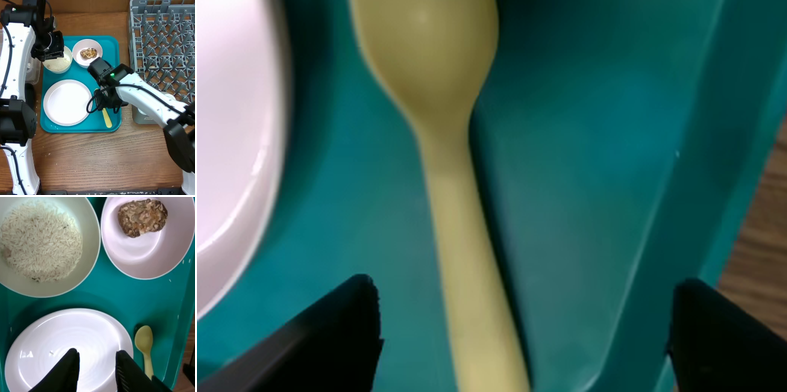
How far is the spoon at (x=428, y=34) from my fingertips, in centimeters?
5.9cm
